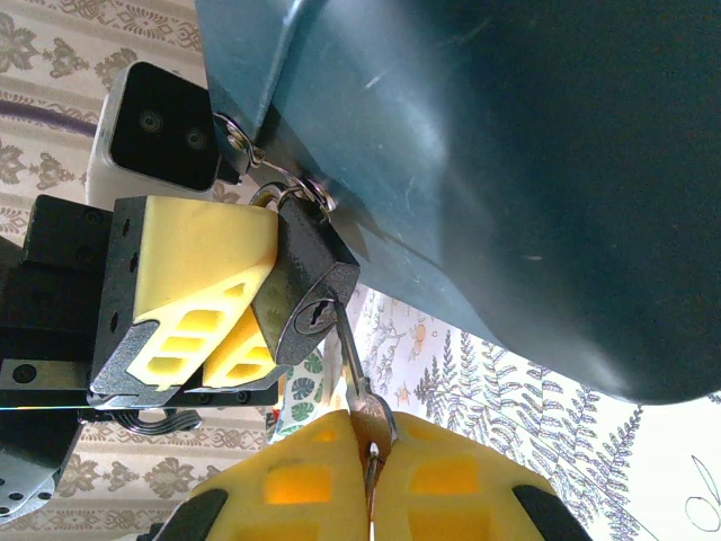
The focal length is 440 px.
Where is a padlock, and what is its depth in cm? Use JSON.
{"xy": [313, 275], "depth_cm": 9.5}
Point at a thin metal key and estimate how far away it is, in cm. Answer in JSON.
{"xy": [372, 416], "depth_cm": 8.3}
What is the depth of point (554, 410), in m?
0.165
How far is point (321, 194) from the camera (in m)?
0.101
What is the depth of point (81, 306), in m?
0.144
